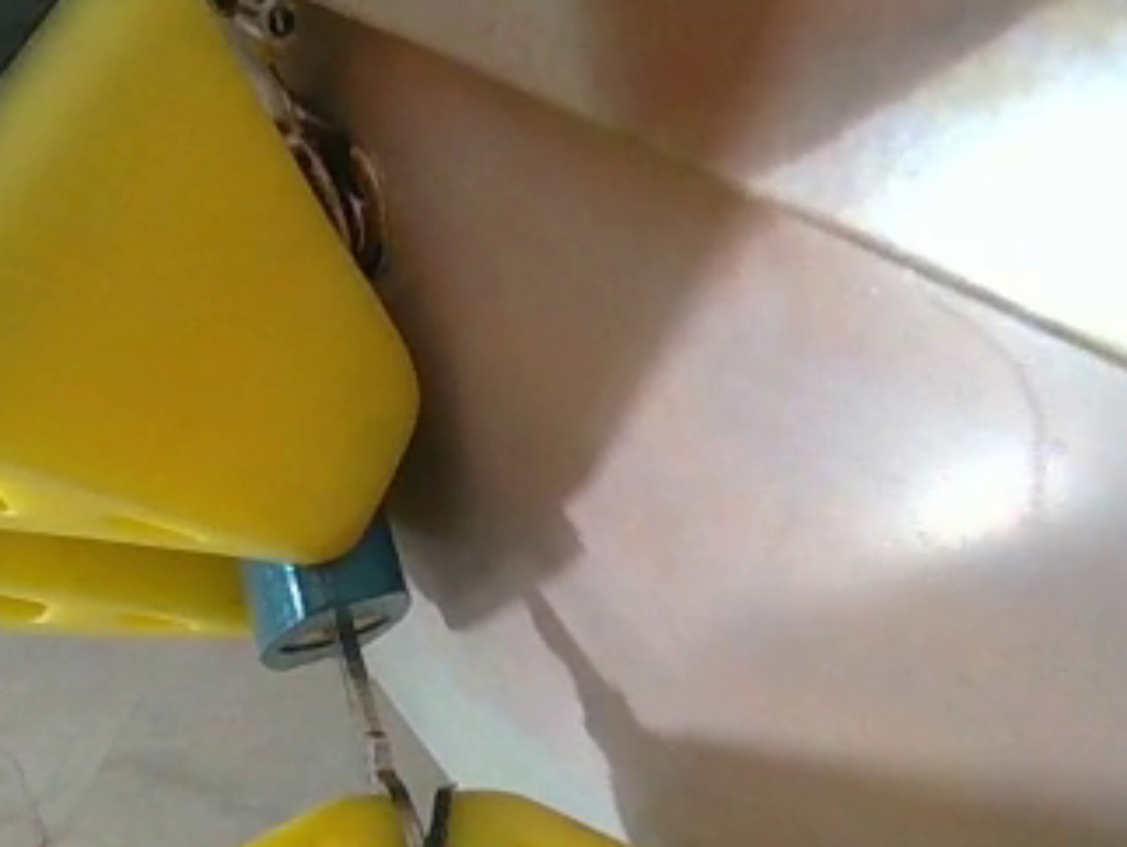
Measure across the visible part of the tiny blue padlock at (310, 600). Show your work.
True size ≈ 1.2 cm
Endpoints: (251, 620), (404, 570)
Size in pixels = √((404 - 251)² + (620 - 570)²) = 161 px
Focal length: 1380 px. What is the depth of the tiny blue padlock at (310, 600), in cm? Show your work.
Depth = focal length × true size / size in pixels = 1380 × 1.2 / 161 = 10.3 cm
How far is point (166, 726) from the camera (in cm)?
24.9
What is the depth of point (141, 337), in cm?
7.8
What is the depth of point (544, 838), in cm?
8.3
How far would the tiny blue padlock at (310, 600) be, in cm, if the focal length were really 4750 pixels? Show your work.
Depth = focal length × true size / size in pixels = 4750 × 1.2 / 161 = 35.4 cm
